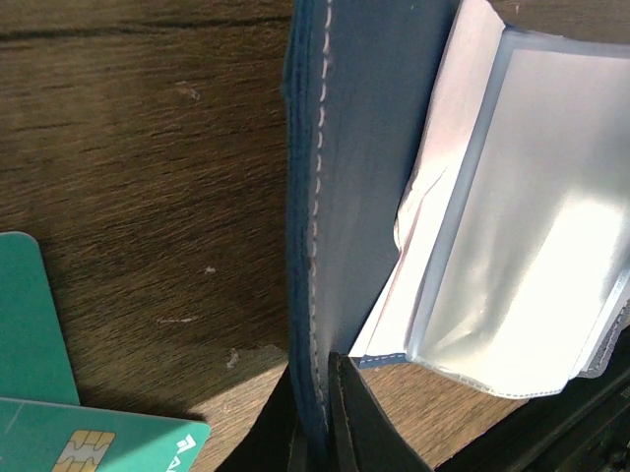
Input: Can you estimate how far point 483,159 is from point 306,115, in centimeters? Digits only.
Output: 5.4
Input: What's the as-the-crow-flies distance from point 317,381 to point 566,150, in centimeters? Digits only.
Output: 8.1
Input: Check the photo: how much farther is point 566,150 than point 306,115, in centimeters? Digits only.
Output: 2.1
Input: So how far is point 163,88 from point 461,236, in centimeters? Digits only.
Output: 8.3
